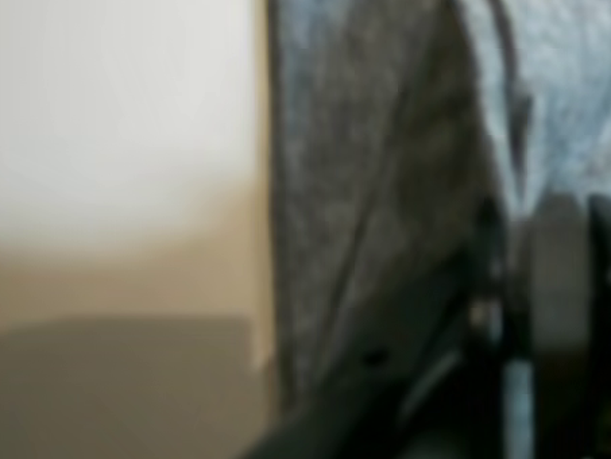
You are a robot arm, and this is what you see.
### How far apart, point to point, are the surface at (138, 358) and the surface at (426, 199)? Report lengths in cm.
6.4 cm

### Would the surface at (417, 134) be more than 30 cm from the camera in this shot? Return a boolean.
false

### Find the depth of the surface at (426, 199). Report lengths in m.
0.140 m

